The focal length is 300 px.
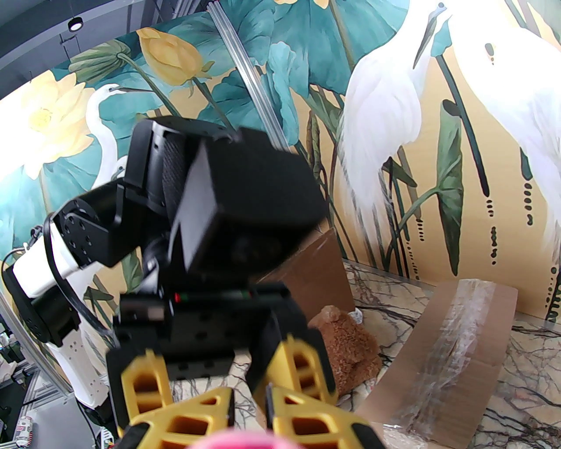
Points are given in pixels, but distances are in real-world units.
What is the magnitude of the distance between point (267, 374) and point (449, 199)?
0.499m

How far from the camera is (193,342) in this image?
14.2cm

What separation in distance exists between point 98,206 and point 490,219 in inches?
22.30

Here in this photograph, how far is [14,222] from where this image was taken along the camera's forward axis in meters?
0.637

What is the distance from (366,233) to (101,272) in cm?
74.2

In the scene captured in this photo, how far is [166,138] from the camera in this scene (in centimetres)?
16.7

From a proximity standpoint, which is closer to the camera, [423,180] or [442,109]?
[442,109]

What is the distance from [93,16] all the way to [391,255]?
14.246 ft

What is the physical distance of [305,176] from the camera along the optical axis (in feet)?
0.340

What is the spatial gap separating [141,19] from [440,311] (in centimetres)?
432.6

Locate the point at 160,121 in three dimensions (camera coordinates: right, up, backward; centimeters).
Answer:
(-5.9, 6.7, -17.3)

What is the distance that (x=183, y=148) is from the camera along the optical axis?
16.3 cm

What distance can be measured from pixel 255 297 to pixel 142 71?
82.0 centimetres

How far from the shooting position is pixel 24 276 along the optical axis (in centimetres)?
26.3

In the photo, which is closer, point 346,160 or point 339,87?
point 339,87

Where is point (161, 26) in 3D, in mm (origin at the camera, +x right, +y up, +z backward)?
(-284, 630, -721)

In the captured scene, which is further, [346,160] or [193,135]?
[346,160]

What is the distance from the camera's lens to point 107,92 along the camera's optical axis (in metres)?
0.699

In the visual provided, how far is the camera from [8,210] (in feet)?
2.049

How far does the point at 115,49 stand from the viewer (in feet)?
2.249

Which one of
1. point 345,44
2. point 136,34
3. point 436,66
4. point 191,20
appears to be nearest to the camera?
point 436,66

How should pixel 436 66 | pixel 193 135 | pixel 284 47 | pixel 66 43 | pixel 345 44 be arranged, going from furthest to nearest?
pixel 66 43 > pixel 284 47 > pixel 345 44 > pixel 436 66 > pixel 193 135

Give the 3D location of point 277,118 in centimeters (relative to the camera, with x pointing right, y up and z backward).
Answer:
(7.7, 33.0, -85.3)
